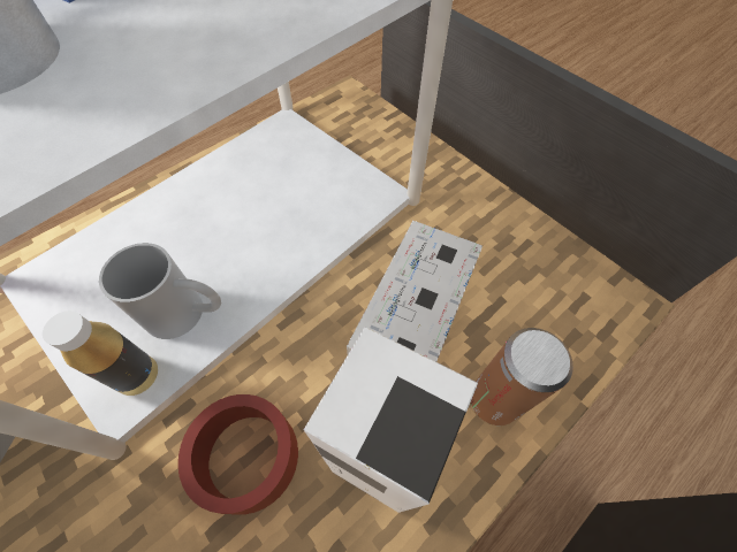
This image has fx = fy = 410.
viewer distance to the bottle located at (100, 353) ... 347 mm
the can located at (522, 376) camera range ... 310 mm
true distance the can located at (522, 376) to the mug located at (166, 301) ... 332 mm
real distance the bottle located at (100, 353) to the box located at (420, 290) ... 312 mm
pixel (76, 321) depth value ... 329 mm
